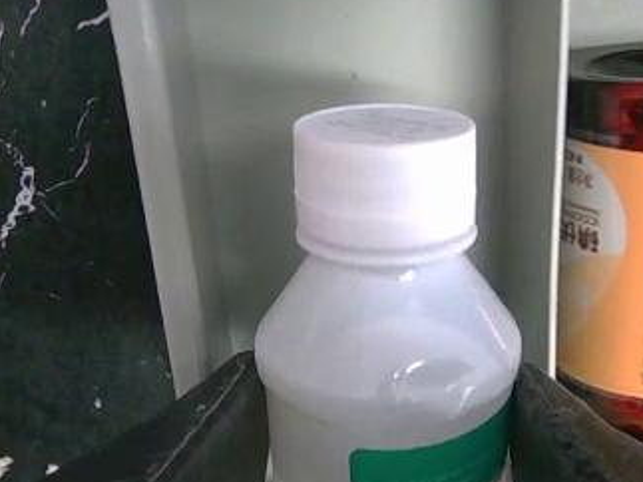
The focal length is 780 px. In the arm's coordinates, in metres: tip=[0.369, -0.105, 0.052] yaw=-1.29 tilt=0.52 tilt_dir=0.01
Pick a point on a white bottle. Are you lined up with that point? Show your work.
White bottle: pixel (387, 343)
Going straight down, the gripper lands at: (388, 377)
Error right in the image ~ -0.004 m
Error up in the image ~ 0.020 m
Image right, in the arm's axes = (cos(yaw), sin(yaw)) = (cos(-1.29), sin(-1.29)) = (0.277, -0.961)
Image up, in the arm's axes = (-sin(yaw), cos(yaw)) = (0.961, 0.277)
Move = error right * image right + error up * image up = -0.004 * (0.277, -0.961) + 0.020 * (0.961, 0.277) = (0.018, 0.009) m
New position = tip + move = (0.369, -0.105) + (0.018, 0.009) = (0.387, -0.096) m
Distance to move = sqrt(0.018**2 + 0.009**2) = 0.02012 m
Lined up (within 0.02 m)? 0.02012 >= 0.02, so no
